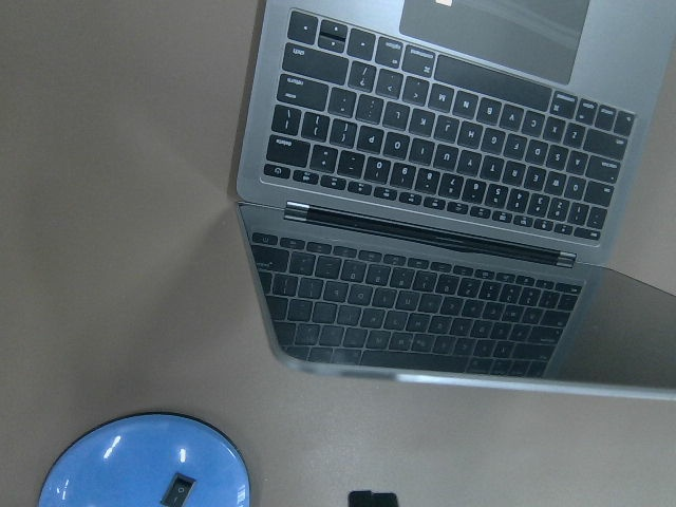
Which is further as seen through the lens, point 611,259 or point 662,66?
point 611,259

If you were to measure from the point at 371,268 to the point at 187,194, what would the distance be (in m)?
0.14

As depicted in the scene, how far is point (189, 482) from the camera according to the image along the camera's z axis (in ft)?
1.06

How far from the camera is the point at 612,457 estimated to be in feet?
1.54

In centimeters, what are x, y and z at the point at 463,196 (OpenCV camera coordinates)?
(8.9, -4.2, 35.1)

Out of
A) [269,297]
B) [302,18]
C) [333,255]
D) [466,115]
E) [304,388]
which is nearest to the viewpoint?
[269,297]

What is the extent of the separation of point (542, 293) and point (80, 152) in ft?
0.90

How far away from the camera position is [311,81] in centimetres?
30.6

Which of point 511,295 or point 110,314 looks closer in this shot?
point 511,295

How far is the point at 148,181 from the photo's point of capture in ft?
0.99

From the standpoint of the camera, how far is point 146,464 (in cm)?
32.8

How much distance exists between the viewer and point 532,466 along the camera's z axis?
44.2 centimetres

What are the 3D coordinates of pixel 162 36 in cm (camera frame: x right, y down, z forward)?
(-10.3, -12.9, 28.7)

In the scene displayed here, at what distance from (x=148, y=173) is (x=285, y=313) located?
19.2cm

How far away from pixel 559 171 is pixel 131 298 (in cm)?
31.8

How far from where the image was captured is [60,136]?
285 millimetres

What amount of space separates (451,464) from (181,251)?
28.4cm

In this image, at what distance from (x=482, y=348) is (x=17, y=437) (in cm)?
31.1

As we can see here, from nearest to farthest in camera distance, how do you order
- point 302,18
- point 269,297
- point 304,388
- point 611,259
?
1. point 269,297
2. point 302,18
3. point 304,388
4. point 611,259

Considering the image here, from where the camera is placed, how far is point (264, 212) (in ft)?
0.98

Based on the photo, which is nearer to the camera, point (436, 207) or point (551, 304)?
point (551, 304)

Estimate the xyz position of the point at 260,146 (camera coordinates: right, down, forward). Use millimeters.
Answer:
(-49, -69, 307)

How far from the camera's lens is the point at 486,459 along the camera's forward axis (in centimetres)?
42.6
